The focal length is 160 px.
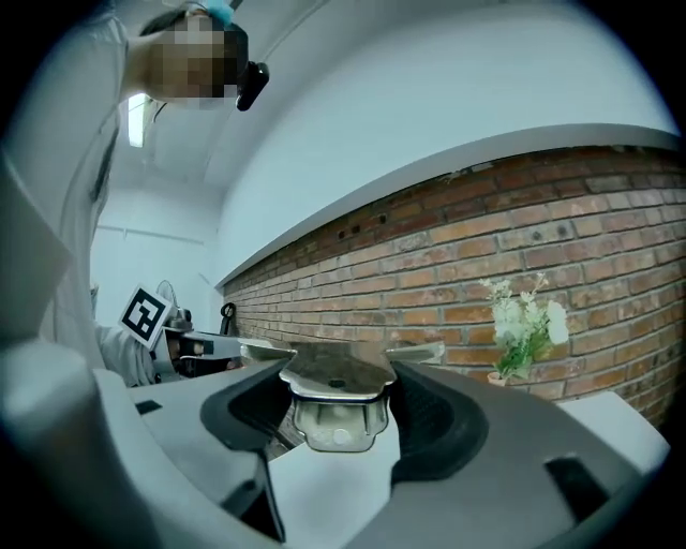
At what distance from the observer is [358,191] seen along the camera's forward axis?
1.556 ft

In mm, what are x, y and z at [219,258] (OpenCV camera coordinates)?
(-1592, -249, 1791)

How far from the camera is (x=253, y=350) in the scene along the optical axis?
0.095 m

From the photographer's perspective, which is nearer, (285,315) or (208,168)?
(285,315)

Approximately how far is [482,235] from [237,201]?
2039 mm

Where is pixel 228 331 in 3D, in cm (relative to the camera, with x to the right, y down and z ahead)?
(-144.1, 68.0, 175.5)

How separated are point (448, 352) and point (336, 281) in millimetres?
473

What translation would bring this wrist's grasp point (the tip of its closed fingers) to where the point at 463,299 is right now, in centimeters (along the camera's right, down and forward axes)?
(33.0, 0.4, 26.6)

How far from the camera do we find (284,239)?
798 mm

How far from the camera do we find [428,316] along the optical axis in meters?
0.430

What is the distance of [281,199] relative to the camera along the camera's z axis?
77.3 cm

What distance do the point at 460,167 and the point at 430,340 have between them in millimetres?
503

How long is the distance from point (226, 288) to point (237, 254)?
1.083 meters

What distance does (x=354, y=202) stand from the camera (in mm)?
535

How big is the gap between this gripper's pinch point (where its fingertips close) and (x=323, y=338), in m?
0.624

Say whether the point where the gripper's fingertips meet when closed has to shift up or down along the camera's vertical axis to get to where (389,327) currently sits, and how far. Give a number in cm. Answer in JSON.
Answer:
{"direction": "down", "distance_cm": 10.7}

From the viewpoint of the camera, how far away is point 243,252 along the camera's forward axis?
110.2cm

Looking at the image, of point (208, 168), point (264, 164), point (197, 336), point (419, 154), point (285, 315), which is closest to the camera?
point (197, 336)

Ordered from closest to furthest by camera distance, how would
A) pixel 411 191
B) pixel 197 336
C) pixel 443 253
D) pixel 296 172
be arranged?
pixel 197 336
pixel 443 253
pixel 411 191
pixel 296 172

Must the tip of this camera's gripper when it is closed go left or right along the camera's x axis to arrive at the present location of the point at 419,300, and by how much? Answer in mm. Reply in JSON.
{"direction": "right", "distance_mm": 235}

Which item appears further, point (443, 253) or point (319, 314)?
point (319, 314)

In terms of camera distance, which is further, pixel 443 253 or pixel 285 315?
pixel 285 315

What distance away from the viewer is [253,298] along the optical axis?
124.4 cm

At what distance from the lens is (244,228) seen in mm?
1152

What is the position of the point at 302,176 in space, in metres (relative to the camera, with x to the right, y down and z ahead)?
(-0.183, -0.468, 0.662)

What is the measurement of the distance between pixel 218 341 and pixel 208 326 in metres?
2.435

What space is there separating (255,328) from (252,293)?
299mm
